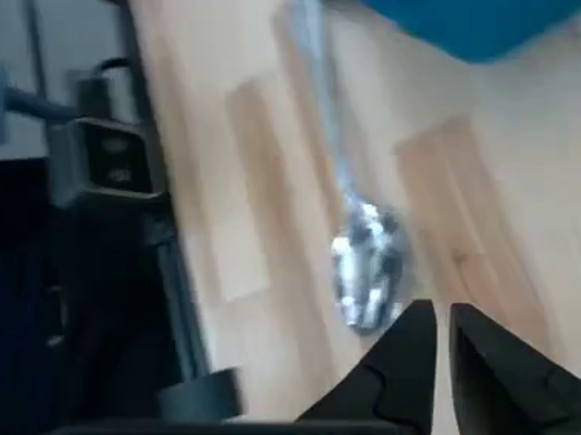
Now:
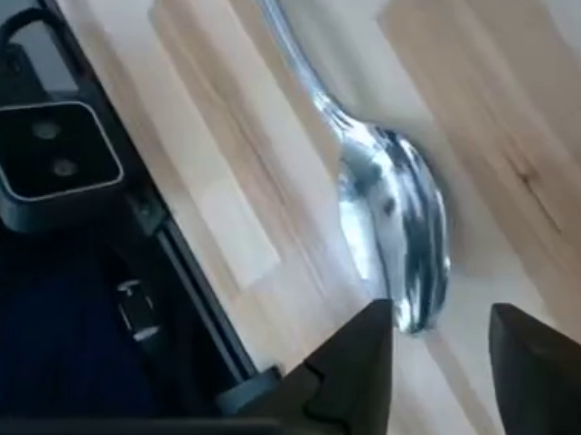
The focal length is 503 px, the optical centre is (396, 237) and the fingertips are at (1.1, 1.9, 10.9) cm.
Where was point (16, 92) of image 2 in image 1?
[101, 113]
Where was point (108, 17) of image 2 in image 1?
[193, 86]
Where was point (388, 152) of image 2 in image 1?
[380, 223]
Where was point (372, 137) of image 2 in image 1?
[371, 212]
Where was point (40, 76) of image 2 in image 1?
[113, 106]
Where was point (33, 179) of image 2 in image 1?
[97, 174]
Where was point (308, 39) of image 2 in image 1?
[347, 142]
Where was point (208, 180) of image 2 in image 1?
[227, 216]
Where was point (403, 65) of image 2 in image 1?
[402, 177]
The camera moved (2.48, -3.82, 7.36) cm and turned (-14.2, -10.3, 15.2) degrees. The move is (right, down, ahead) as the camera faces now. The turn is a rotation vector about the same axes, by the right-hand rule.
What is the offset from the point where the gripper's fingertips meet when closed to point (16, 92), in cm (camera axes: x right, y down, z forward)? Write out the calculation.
Match in image 1: (101, 113)
Lens distortion: small
With the camera's turn undone = (101, 113) rotated by (14.2, 10.3, -15.2) degrees = (158, 61)
Disparity in x = 158 - 16 = 142 px
Pixels from centre = 158 - 396 = -238 px
Depth = (focal length * move right - pixels from centre * move ahead) / disparity = (503 * 2.48 - (-238) * 7.36) / 142 = (1247.44 - (-1751.68)) / 142 = 2999.12 / 142 = 21.1 cm
Right of the camera ~ -16.2 cm
Down from the camera ~ -6.1 cm
From the fingertips = (right, down, depth) - fingertips = (-16.2, -6.1, 21.1) - (1.1, 1.9, 10.9) = (-17.3, -8.0, 10.2) cm
Between the fingers? no
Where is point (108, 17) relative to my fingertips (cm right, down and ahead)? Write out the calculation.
Match in image 1: (193, 86)
Lens distortion: small
With the camera's turn undone = (193, 86) rotated by (14.2, 10.3, -15.2) degrees = (228, 4)
Disparity in x = 228 - 108 = 120 px
Pixels from centre = 228 - 396 = -168 px
Depth = (focal length * move right - pixels from centre * move ahead) / disparity = (503 * 2.48 - (-168) * 7.36) / 120 = (1247.44 - (-1236.48)) / 120 = 2483.92 / 120 = 20.7 cm
Right of the camera ~ -12.0 cm
Down from the camera ~ -9.2 cm
From the fingertips = (right, down, depth) - fingertips = (-12.0, -9.2, 20.7) - (1.1, 1.9, 10.9) = (-13.1, -11.1, 9.8) cm
Between the fingers? no
